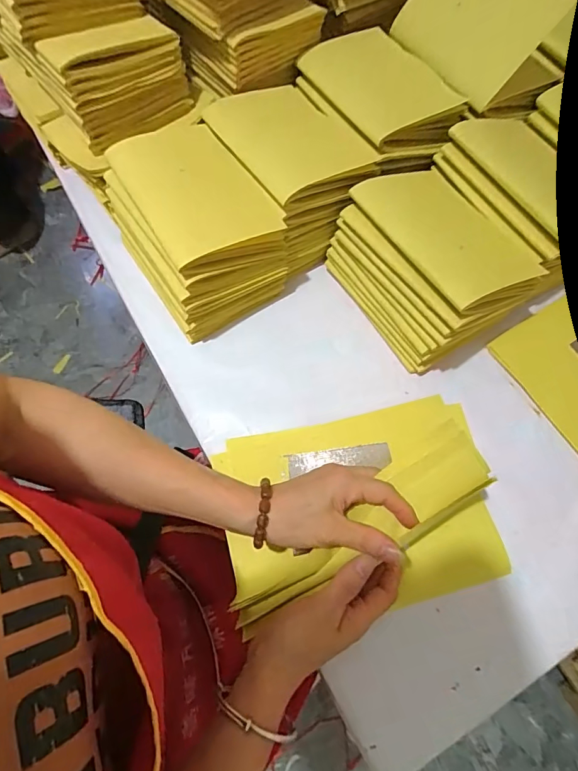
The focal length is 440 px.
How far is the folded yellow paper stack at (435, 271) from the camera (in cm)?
43.1
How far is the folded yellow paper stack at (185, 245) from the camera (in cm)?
45.3
